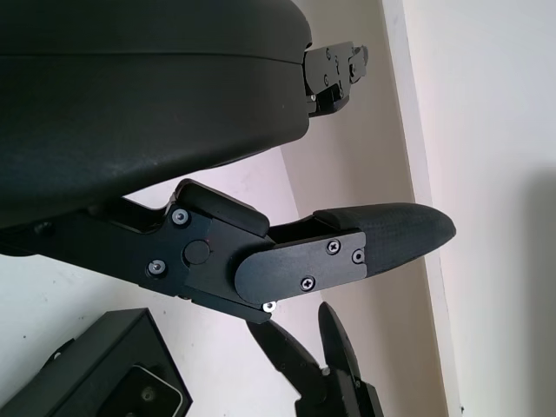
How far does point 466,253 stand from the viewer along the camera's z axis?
1.568 feet

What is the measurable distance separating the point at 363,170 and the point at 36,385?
39.8cm

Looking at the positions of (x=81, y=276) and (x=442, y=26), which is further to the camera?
(x=442, y=26)

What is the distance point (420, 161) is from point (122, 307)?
370 millimetres

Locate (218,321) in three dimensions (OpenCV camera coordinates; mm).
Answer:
(-58, 113, 330)

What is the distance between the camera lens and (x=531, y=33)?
1.168 ft

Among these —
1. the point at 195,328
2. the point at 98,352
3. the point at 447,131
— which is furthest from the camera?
the point at 447,131

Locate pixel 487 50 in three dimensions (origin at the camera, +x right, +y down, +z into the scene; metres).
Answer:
(0.232, -0.171, 0.373)

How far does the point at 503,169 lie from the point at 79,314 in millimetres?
465

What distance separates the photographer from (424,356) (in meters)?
0.56

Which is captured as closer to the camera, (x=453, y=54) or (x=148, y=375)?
(x=148, y=375)

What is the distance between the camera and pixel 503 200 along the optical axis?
0.43 m

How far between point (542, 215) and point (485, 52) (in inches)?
8.46

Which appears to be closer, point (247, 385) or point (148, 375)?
point (148, 375)

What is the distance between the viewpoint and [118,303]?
22.6 cm

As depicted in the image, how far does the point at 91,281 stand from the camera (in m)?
0.21

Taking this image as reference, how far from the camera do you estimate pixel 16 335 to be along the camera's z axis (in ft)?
0.55

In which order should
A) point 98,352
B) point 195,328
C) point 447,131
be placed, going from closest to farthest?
point 98,352 < point 195,328 < point 447,131

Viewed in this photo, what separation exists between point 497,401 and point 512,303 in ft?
0.69

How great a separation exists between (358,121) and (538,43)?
0.20 metres

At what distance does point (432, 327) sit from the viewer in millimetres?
532

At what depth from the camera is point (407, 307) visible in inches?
20.99

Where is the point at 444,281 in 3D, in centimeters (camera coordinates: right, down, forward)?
(24.8, 11.2, 50.5)
